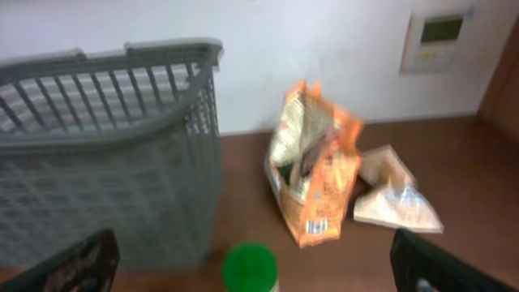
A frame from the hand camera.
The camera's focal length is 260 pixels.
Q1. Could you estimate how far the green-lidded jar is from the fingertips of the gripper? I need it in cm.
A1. 24.2 cm.

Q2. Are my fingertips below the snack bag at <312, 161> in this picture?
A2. Yes.

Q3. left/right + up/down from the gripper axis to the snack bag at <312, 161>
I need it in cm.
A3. Right by 7.7 cm, down by 10.6 cm.

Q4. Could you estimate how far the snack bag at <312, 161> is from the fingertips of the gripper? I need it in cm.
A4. 29.1 cm.

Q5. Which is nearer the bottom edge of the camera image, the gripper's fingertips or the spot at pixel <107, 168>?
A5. The gripper's fingertips.

